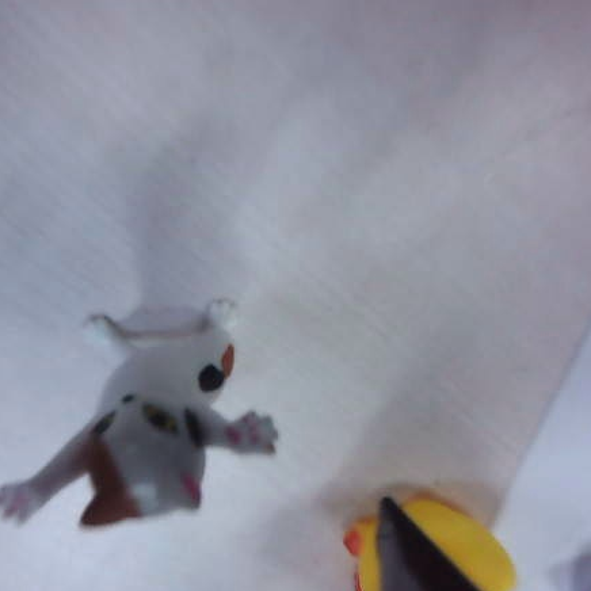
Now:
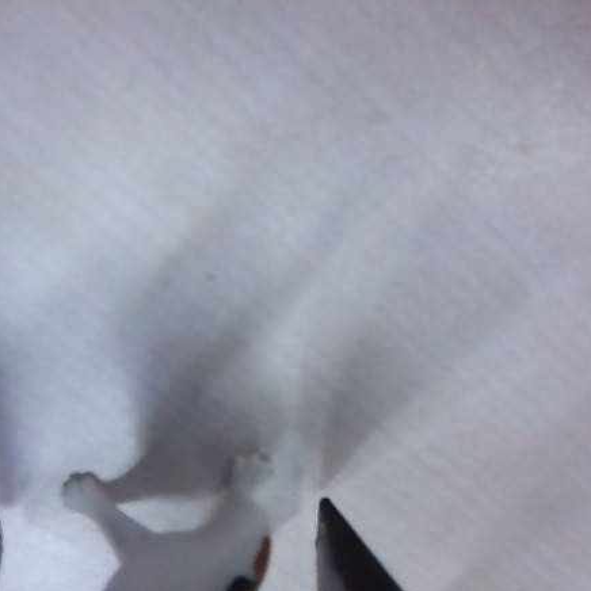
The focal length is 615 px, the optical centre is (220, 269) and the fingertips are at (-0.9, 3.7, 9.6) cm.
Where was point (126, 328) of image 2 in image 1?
[132, 199]
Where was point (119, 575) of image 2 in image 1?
[122, 368]
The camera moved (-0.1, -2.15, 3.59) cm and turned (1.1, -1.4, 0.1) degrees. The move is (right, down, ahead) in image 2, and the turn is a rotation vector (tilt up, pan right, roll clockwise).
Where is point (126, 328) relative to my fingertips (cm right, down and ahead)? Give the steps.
Same point in image 1: (132, 199)
Lens distortion: small
With the camera's turn undone = (132, 199) rotated by (-1.1, 1.4, -0.1) degrees = (147, 211)
Shift in y = 211 - 328 = -117 px
Pixels from centre = 211 - 269 = -58 px
Depth = (focal length * move down - pixels from centre * move ahead) / shift = (615 * (-2.15) - (-58) * 3.59) / (-117) = (-1322.25 - (-208.22)) / (-117) = -1114.03 / (-117) = 9.5 cm
Right of the camera = (x - centre x) * depth / focal length = (126 - 220) * 9.5 / 615 = -1.5 cm
Down from the camera = (y - centre y) * depth / focal length = (328 - 269) * 9.5 / 615 = 0.9 cm
Offset = (right, down, depth) - fingertips = (-1.5, 0.9, 9.5) - (-0.9, 3.7, 9.6) = (-0.6, -2.8, -0.1) cm
Between the fingers? no
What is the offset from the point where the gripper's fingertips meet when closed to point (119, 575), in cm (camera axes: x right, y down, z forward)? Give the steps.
Same point in image 1: (122, 368)
Lens distortion: small
With the camera's turn undone = (122, 368) rotated by (-1.1, 1.4, -0.1) degrees = (137, 380)
Shift in y = 380 - 575 = -195 px
Pixels from centre = 380 - 269 = 111 px
Depth = (focal length * move down - pixels from centre * move ahead) / shift = (615 * (-2.15) - 111 * 3.59) / (-195) = (-1322.25 - 398.49) / (-195) = -1720.74 / (-195) = 8.8 cm
Right of the camera = (x - centre x) * depth / focal length = (119 - 220) * 8.8 / 615 = -1.4 cm
Down from the camera = (y - centre y) * depth / focal length = (575 - 269) * 8.8 / 615 = 4.4 cm
Offset = (right, down, depth) - fingertips = (-1.4, 4.4, 8.8) - (-0.9, 3.7, 9.6) = (-0.5, 0.7, -0.8) cm
Between the fingers? yes
